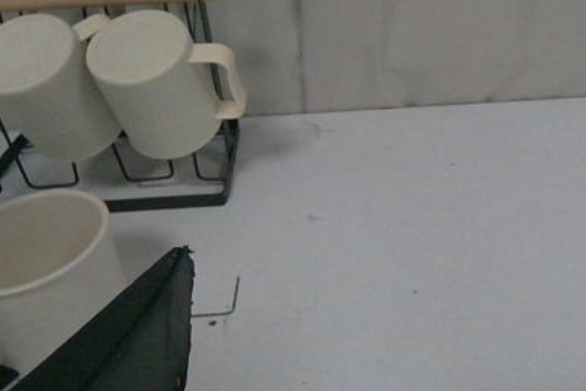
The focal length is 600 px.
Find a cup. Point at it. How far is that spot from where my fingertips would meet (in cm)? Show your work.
Where the fingertips would meet: pixel (410, 250), depth ~ 10.0 cm
Cup: pixel (144, 60), depth ~ 42.8 cm
Forward = object depth - fingertip depth = 42.8 - 10.0 = 32.8 cm
Right of the fingertips ~ -16.5 cm
Down from the fingertips ~ -6.3 cm
Distance = sqrt(forward**2 + right**2 + down**2) = sqrt(32.8**2 + (-16.5)**2 + (-6.3)**2) = 37.3 cm
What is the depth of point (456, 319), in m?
0.413
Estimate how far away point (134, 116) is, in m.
0.448
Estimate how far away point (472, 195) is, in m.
0.532
